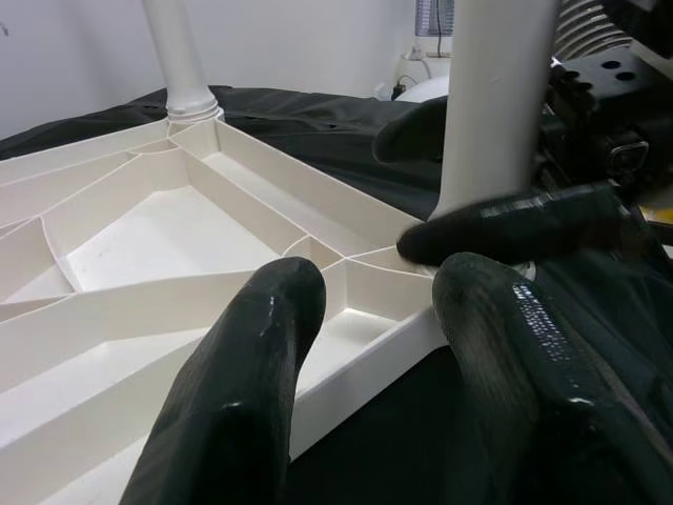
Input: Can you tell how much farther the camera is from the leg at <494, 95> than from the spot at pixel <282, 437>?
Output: around 8.3 cm
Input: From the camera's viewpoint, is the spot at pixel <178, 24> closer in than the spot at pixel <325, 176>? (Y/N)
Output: N
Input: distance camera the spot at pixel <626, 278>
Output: around 24.8 cm
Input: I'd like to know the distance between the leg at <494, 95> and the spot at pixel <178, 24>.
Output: around 33.2 cm
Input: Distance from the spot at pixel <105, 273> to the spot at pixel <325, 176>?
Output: around 15.2 cm
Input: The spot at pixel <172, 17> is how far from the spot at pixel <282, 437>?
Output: around 40.5 cm
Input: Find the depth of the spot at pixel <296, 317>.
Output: around 7.9 cm
